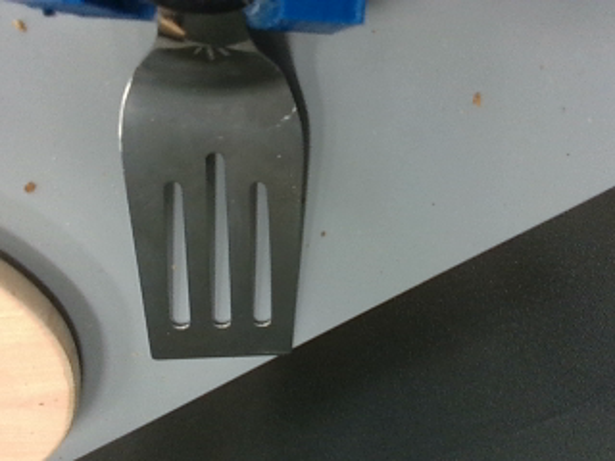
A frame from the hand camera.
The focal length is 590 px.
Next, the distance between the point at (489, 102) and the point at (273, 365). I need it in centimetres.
11.6 cm

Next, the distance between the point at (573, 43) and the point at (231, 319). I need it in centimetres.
11.5 cm

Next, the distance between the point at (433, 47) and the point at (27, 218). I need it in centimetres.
10.7 cm

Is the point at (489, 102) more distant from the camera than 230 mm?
no

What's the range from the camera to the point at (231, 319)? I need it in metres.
0.172 m

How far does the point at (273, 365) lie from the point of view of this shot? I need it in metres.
0.206 m

